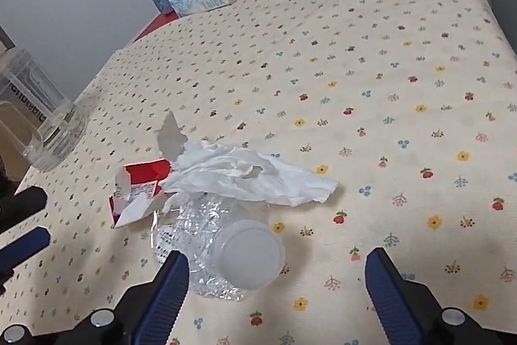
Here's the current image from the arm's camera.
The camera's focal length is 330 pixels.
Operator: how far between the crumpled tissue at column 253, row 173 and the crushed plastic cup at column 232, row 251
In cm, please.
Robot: 7.2 centimetres
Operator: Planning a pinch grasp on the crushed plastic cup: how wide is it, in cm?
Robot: 3.3 centimetres
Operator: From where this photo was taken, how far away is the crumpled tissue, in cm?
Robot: 20.4 centimetres
